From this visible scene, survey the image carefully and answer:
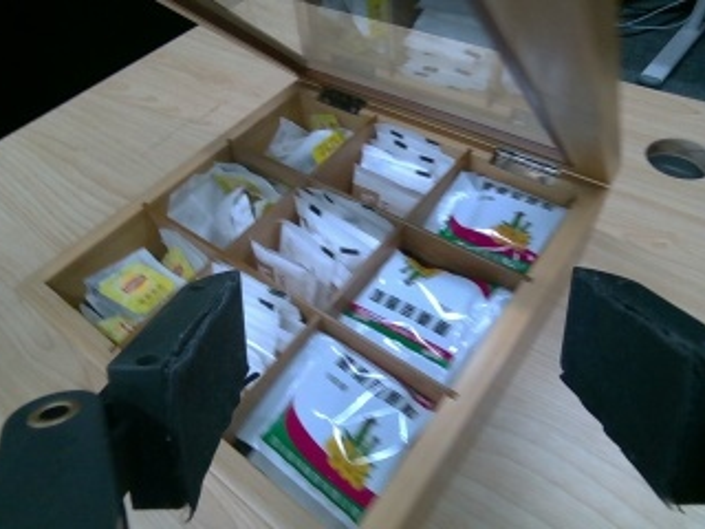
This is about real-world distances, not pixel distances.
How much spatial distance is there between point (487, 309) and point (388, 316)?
0.047 m

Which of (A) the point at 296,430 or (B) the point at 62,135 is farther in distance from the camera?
(B) the point at 62,135

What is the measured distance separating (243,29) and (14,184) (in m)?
0.294

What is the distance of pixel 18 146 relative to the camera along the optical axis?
1.542 ft

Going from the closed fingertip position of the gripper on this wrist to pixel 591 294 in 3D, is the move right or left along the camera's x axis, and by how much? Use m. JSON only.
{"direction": "right", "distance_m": 0.034}

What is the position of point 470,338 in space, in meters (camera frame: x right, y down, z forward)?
(0.053, 0.033, 0.215)

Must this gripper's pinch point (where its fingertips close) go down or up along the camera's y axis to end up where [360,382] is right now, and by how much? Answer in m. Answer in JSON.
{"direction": "down", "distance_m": 0.045}

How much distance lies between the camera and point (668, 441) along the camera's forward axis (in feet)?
0.230

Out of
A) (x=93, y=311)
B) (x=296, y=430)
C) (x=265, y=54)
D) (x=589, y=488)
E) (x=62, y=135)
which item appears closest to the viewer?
(x=296, y=430)

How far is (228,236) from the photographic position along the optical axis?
27.5 cm

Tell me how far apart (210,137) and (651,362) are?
43.3 centimetres

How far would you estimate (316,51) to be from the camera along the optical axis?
30.4 cm

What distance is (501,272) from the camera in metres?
0.232

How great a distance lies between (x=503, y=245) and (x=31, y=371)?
301 mm

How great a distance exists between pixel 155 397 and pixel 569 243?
216 mm

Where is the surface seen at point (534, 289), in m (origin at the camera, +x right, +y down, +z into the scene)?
(0.084, 0.012, 0.219)

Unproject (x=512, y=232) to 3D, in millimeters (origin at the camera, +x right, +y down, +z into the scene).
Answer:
(84, -17, 249)

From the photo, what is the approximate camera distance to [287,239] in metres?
0.266

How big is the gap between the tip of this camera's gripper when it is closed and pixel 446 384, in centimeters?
10.8

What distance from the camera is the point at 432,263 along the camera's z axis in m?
0.254

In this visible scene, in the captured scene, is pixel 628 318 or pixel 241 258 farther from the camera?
pixel 241 258

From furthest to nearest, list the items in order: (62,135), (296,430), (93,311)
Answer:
(62,135) > (93,311) > (296,430)

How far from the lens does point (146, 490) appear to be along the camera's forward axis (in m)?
0.070

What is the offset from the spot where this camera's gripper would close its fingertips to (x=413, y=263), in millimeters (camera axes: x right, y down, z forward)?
(20, -7, 137)

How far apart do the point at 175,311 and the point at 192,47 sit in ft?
1.869

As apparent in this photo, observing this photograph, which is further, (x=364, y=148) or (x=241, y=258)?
(x=364, y=148)

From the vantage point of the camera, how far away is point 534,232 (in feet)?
0.806
